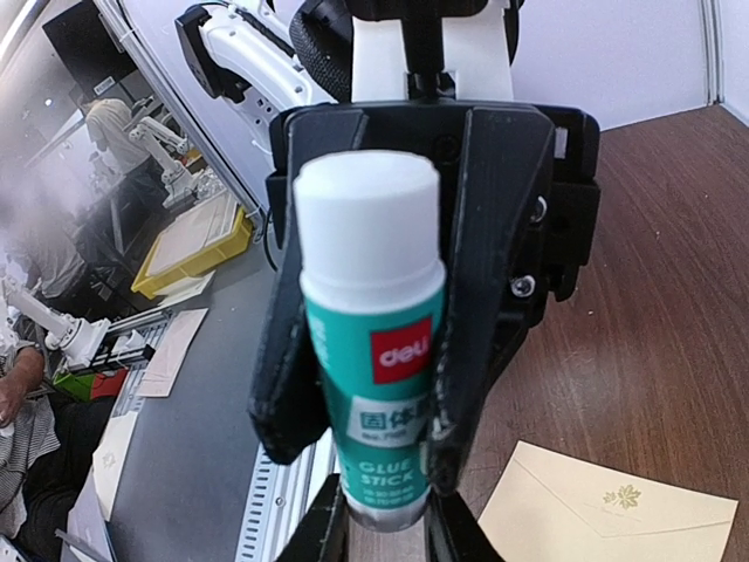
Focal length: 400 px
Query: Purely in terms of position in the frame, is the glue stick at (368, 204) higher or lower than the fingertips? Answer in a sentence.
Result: In the frame, the glue stick at (368, 204) appears higher than the fingertips.
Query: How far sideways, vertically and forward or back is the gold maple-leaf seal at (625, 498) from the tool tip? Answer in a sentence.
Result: My fingers reach the gold maple-leaf seal at (625, 498) once I move 20 cm to the right, 19 cm down and 10 cm forward.
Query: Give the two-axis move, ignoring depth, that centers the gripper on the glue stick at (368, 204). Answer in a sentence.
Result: The end effector points straight at the glue stick at (368, 204) after shifting 0 cm to the left and 8 cm up.
